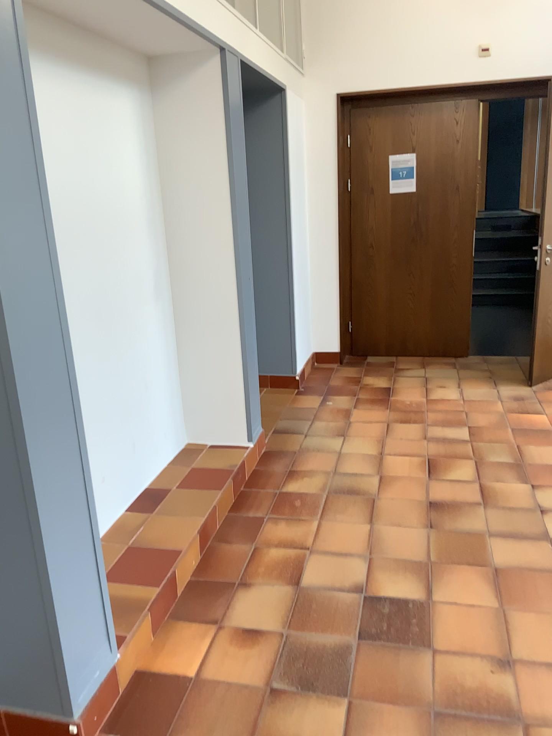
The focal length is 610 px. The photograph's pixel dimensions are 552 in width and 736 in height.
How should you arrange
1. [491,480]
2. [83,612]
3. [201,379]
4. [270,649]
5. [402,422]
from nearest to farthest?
[83,612] → [270,649] → [491,480] → [201,379] → [402,422]

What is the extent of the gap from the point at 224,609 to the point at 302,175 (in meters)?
3.28

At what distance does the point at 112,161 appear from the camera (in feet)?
8.81

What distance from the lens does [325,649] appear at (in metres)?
2.05

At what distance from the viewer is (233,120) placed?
3055 mm

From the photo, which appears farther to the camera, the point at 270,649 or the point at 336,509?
the point at 336,509

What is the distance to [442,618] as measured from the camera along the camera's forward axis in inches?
85.7

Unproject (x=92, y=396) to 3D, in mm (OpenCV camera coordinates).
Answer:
(-736, 148, 2465)

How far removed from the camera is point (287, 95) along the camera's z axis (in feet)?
14.2

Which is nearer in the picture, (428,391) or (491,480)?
(491,480)

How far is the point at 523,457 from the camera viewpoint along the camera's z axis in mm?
3400

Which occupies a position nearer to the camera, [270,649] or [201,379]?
[270,649]

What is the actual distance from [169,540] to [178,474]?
2.19 ft

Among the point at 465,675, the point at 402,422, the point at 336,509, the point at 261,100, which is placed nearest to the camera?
the point at 465,675

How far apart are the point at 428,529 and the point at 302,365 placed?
2.35m

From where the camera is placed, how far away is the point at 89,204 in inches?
97.4

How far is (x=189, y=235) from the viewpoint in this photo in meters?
3.20

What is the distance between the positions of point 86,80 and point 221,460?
6.47ft

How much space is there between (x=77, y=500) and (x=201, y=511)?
1122 mm

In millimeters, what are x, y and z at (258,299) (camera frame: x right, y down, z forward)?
(-121, -459, 4617)

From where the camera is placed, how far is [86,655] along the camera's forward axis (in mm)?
1779

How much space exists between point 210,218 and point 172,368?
0.84 metres

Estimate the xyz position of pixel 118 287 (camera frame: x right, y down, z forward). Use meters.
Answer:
(-0.70, -0.33, 2.75)
